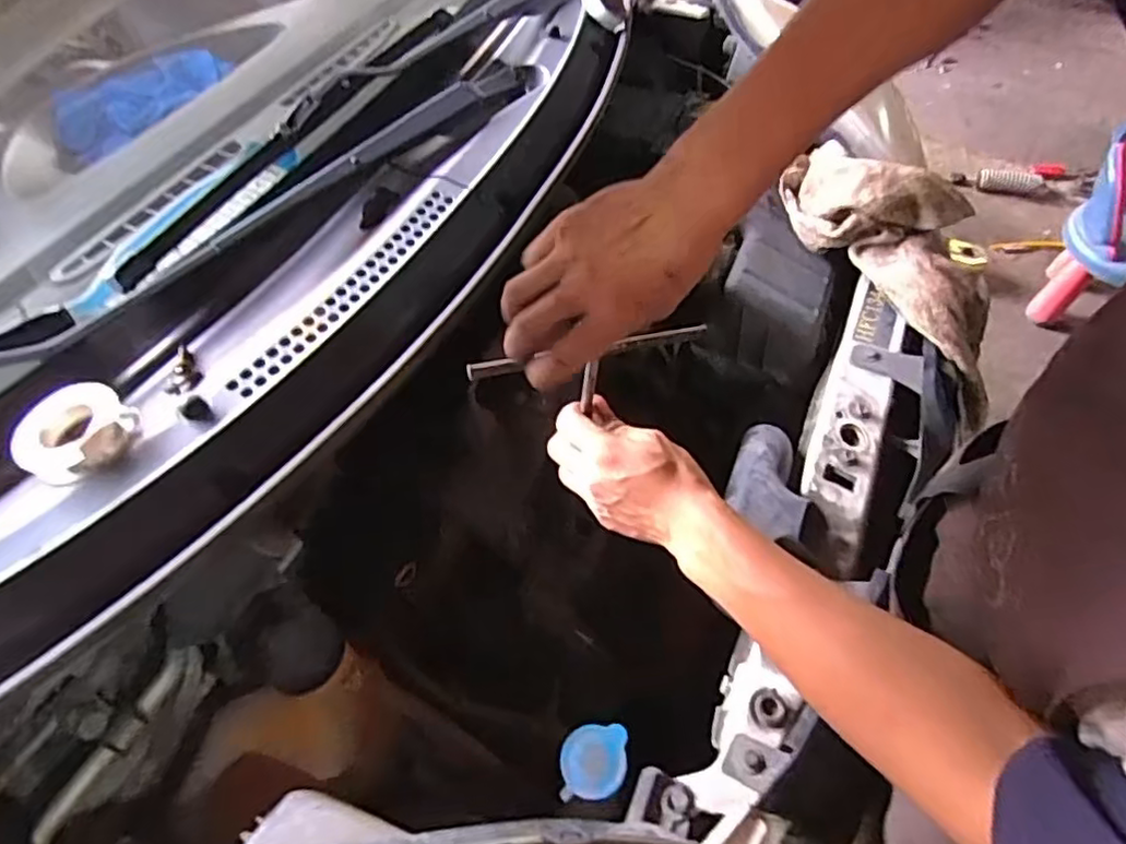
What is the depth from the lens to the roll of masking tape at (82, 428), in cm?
46.6
